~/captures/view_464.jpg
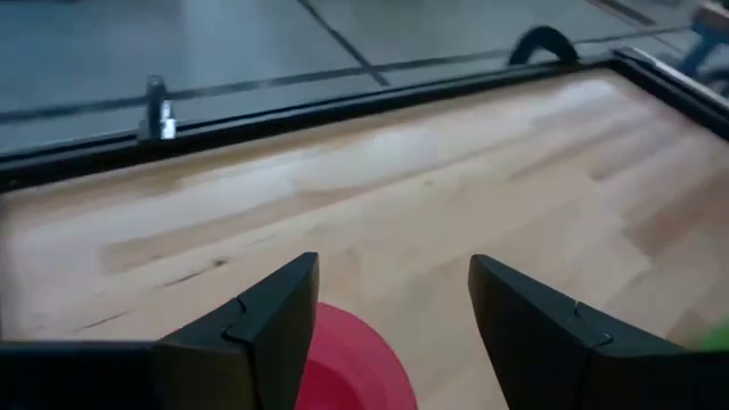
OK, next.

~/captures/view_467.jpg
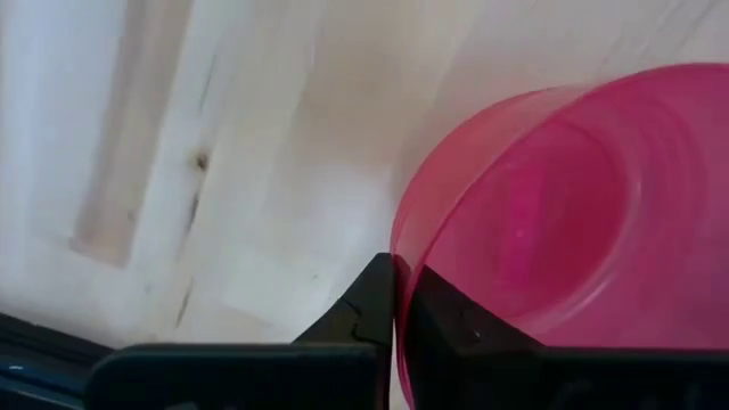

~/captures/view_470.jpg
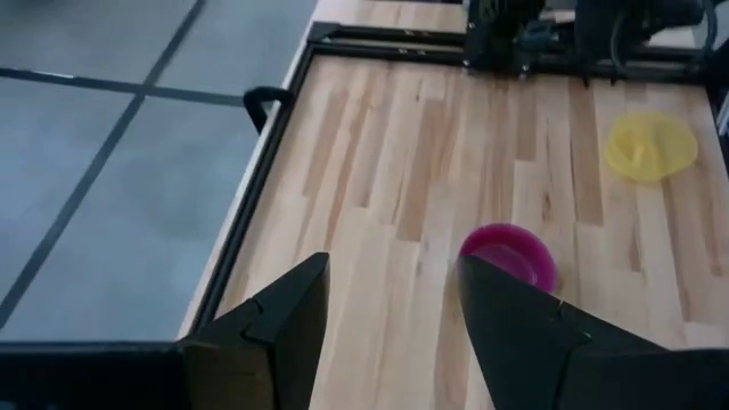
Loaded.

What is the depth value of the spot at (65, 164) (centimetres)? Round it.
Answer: roughly 189 cm
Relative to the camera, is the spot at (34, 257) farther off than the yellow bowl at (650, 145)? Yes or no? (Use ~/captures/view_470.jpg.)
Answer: yes
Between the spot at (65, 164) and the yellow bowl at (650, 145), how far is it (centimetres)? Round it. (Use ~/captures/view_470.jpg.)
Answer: roughly 241 cm
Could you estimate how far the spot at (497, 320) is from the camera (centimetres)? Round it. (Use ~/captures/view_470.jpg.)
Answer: roughly 8 cm
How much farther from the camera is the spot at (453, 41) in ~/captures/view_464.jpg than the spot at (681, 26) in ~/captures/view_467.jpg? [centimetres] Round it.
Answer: 278 cm
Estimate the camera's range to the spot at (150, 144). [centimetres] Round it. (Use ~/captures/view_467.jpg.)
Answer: roughly 15 cm
